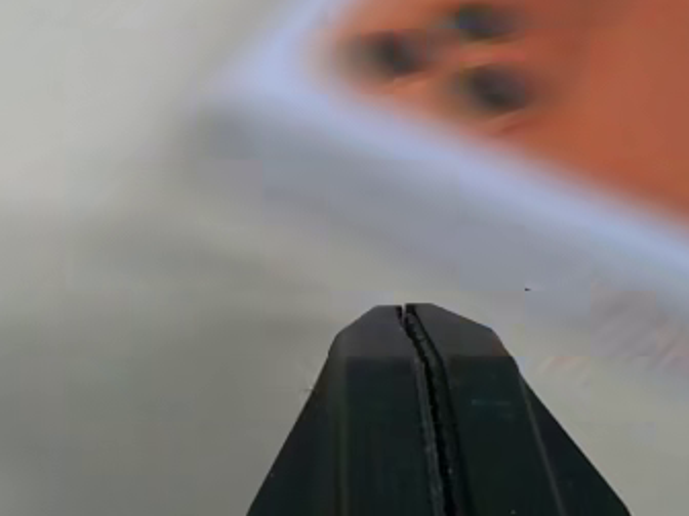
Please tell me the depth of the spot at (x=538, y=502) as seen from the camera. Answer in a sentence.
I'd estimate 6.2 cm.
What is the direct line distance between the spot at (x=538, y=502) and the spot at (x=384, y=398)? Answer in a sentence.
They're about 1.6 cm apart.
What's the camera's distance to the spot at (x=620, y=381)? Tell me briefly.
Looks like 14.5 cm.
